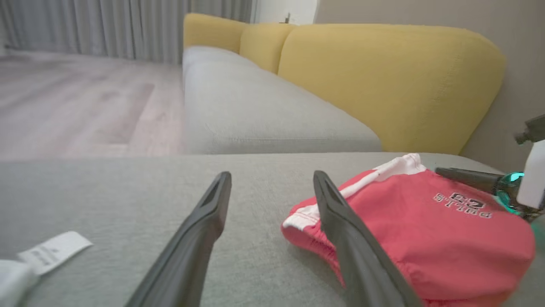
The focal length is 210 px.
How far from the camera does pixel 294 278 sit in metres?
0.150

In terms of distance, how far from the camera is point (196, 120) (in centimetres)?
54.0

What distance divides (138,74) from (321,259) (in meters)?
2.602

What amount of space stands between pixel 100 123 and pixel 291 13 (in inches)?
71.64

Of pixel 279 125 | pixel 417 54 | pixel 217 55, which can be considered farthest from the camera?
pixel 217 55

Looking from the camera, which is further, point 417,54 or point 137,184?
point 417,54

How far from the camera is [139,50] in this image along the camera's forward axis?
2.798 metres

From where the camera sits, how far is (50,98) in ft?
4.128

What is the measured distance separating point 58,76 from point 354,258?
8.296ft

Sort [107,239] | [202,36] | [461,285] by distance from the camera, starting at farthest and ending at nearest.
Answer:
[202,36], [107,239], [461,285]

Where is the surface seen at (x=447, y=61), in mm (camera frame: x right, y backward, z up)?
(471, -540, 275)

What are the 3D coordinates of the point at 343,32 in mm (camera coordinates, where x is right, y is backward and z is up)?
(320, -919, 587)

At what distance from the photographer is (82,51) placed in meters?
2.566

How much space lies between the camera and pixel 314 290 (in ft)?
0.477

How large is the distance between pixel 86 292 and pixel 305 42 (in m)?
1.319

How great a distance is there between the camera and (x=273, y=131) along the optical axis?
503 mm

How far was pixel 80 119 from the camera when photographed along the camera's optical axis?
109.8 centimetres

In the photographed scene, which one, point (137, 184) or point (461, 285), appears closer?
point (461, 285)

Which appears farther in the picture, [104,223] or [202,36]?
[202,36]

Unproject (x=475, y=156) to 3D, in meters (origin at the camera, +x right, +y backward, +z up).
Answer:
(0.717, -0.706, 0.024)

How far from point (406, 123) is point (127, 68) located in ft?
9.127

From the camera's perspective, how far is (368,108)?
756 millimetres

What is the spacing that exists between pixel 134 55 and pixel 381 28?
324.4 cm
